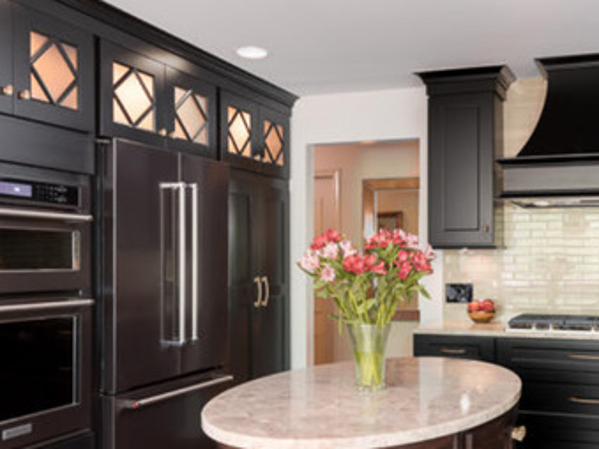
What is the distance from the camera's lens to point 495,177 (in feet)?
14.9

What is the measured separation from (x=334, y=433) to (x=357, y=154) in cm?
553

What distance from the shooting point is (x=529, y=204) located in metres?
4.53

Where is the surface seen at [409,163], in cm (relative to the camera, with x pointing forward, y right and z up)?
(680, 106, 57)

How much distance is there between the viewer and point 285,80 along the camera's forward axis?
5.06m

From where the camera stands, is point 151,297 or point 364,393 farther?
point 151,297

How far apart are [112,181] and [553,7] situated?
2.27 metres

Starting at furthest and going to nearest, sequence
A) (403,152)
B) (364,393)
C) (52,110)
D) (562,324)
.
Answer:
(403,152) → (562,324) → (52,110) → (364,393)

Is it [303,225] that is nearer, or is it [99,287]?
[99,287]

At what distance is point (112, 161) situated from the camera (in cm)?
358

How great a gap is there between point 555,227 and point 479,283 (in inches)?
25.2

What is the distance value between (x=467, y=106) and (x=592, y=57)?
0.82m

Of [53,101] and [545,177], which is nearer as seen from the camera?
[53,101]

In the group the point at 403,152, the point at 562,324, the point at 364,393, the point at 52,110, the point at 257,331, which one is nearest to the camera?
the point at 364,393

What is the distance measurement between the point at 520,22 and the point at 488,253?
170cm

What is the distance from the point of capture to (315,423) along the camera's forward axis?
1.77 meters

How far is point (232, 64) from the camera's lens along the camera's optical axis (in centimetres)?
472

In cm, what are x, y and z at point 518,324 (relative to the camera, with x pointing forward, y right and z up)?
(412, 131, -59)

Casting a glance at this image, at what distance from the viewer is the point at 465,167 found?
179 inches

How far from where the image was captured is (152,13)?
3.82m

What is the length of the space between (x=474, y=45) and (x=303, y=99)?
178 centimetres

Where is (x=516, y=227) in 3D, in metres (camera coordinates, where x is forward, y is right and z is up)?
(4.74, 1.48, -0.02)

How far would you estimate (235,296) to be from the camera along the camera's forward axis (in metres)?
4.61
